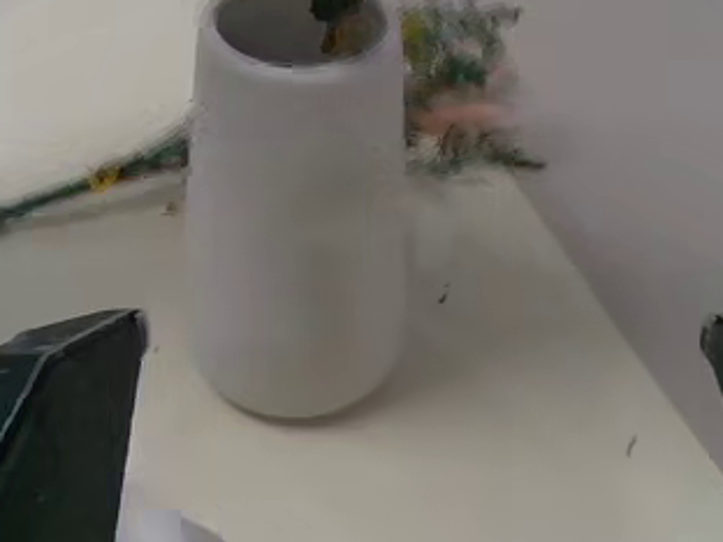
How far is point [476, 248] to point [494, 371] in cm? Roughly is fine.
6

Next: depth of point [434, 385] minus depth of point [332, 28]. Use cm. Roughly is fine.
7

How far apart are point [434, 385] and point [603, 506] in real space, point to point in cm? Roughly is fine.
7

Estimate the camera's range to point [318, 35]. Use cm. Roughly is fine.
26

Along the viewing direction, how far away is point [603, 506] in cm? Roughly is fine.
30

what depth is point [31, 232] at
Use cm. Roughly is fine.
37

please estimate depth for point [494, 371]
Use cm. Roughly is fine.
34

